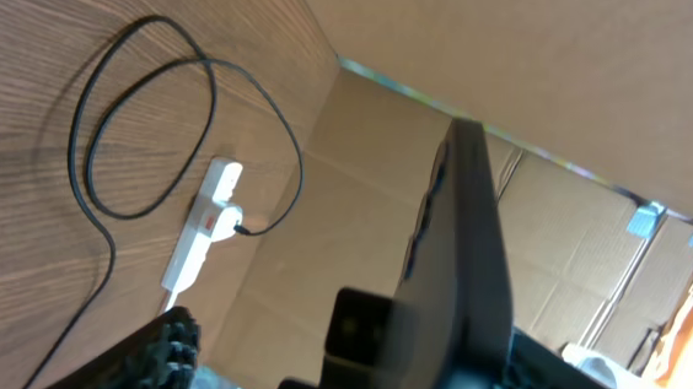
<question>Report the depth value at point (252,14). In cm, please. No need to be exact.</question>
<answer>around 47 cm</answer>
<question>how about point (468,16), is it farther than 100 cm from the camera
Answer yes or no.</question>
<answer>no</answer>
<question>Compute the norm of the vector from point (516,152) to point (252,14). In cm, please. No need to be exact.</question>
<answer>around 63 cm</answer>
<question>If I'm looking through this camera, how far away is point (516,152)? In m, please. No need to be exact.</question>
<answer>around 0.86 m</answer>
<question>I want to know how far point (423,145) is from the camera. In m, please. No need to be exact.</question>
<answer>around 0.89 m</answer>
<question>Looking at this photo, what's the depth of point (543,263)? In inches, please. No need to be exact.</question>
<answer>around 34 in</answer>
